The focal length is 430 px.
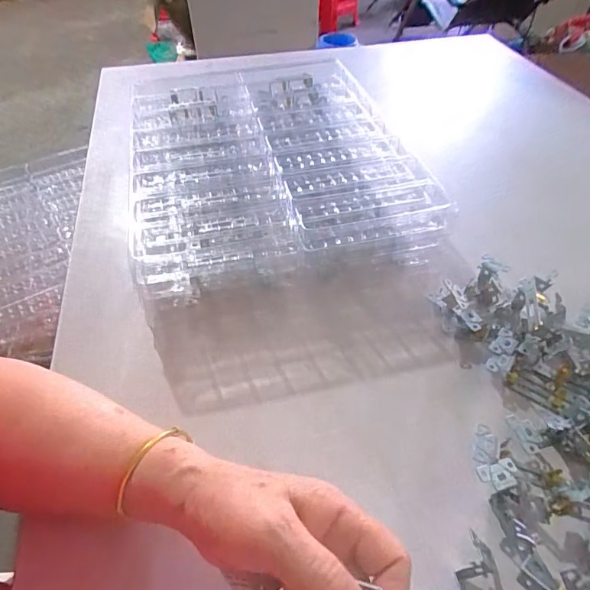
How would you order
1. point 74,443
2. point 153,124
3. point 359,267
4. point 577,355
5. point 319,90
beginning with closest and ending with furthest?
1. point 74,443
2. point 577,355
3. point 359,267
4. point 153,124
5. point 319,90

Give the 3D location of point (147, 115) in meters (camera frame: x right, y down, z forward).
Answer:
(-0.226, -0.275, 0.660)

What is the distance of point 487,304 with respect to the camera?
461mm

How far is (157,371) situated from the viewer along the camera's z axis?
416mm

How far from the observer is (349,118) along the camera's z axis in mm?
636

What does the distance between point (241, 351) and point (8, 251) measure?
605 mm

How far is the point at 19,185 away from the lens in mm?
889

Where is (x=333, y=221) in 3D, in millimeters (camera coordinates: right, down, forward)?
(45, -85, 496)

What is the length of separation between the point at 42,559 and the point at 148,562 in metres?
0.072

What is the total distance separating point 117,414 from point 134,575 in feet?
0.374

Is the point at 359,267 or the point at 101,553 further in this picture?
the point at 359,267

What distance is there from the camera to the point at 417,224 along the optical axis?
1.567 ft

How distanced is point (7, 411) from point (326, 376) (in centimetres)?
25.8

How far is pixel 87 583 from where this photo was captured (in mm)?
298

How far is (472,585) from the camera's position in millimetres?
297

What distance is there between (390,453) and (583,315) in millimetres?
249

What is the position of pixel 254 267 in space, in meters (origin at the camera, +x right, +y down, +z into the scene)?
(-0.043, -0.029, 0.461)

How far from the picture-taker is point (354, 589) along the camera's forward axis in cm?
20.9

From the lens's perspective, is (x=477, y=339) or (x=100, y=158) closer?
(x=477, y=339)

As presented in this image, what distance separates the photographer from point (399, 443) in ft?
1.177

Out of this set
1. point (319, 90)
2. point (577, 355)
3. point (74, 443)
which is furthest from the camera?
point (319, 90)

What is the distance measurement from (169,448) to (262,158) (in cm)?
40.2

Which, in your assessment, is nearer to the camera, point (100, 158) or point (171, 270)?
point (171, 270)
